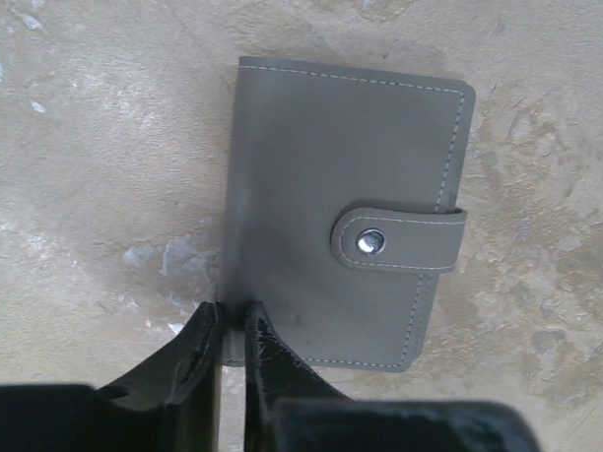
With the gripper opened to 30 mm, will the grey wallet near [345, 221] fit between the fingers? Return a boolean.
false

